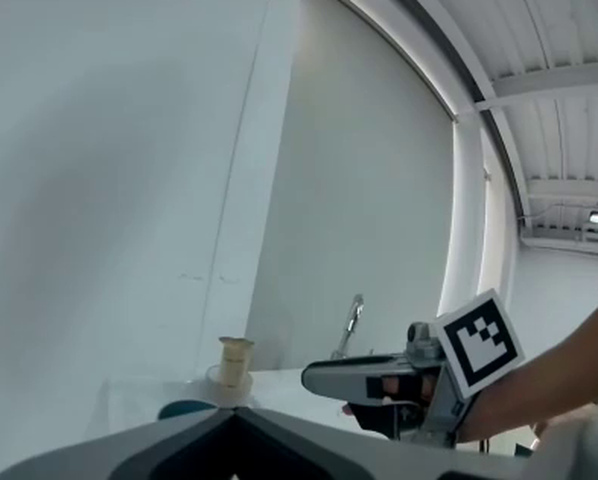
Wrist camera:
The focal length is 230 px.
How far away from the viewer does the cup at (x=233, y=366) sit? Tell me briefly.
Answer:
About 0.274 metres from the camera.
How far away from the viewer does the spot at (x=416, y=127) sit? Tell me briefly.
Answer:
About 1.245 metres from the camera.
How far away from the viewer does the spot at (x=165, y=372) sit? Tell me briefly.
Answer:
About 0.328 metres from the camera.
